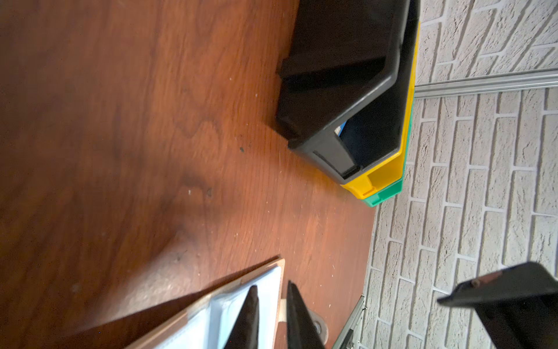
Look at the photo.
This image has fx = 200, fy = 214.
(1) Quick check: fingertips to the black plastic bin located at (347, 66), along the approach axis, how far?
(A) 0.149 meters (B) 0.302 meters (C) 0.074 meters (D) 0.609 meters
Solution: C
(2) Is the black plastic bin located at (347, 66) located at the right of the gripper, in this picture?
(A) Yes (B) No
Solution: A
